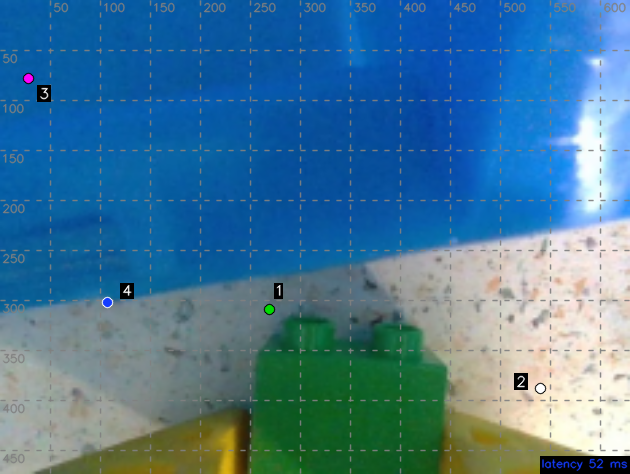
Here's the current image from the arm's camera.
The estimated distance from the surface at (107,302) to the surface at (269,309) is 3 centimeters.
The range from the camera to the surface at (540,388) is 9 centimeters.
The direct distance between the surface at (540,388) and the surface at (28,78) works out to 11 centimeters.
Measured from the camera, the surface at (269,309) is 9 centimeters away.
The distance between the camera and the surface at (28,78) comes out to 9 centimeters.
